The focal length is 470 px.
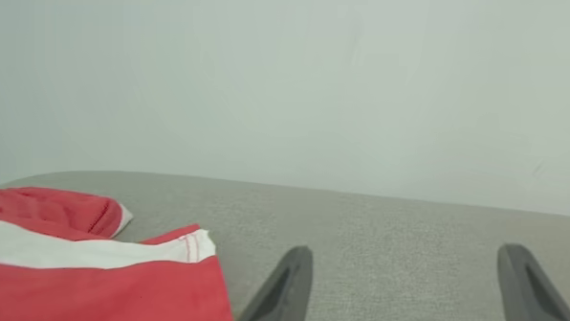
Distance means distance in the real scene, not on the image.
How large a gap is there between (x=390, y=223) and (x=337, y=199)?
0.220 feet

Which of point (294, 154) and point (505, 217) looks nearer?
point (505, 217)

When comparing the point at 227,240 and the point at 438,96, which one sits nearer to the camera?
the point at 227,240

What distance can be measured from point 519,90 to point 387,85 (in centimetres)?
17.1

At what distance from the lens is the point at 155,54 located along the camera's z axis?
0.637 meters

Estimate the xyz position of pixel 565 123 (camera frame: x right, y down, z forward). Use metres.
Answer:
(0.370, -0.057, 0.566)

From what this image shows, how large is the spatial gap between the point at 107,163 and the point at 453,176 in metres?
0.465

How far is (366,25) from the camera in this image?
0.582 m

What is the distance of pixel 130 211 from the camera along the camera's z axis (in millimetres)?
423

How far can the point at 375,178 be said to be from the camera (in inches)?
24.95

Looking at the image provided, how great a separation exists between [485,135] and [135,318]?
0.493 metres

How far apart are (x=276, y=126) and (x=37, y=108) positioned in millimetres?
301

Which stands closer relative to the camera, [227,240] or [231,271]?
[231,271]

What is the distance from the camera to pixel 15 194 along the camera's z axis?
1.228 ft

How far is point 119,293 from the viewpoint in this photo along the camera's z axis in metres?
0.274

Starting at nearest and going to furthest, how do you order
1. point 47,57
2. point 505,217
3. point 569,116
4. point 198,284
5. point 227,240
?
1. point 198,284
2. point 227,240
3. point 505,217
4. point 569,116
5. point 47,57

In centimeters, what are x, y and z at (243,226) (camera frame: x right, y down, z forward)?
(-3.2, 5.3, 38.6)

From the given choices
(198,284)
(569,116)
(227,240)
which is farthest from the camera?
(569,116)

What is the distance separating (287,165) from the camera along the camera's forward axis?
65.0cm

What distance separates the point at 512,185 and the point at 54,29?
1.988 ft

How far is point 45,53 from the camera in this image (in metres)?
0.660

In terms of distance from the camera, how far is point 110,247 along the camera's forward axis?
1.037 feet

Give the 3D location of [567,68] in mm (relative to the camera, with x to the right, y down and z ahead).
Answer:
(355, -124, 547)
